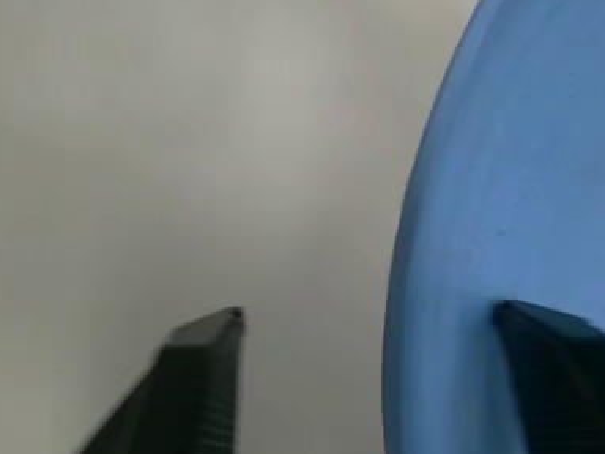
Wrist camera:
Query: Which lies at the greater depth: the spot at column 599, row 238 or the spot at column 84, row 450?
Result: The spot at column 599, row 238
Query: Please tell me whether the spot at column 586, row 46 or the spot at column 593, row 364 is farther from the camera.
Result: The spot at column 586, row 46
Query: Estimate how far from the lens the spot at column 495, row 382 is. Round it.
Result: 10 centimeters
Query: the depth at the spot at column 528, row 185? Round it.
Result: 10 centimeters
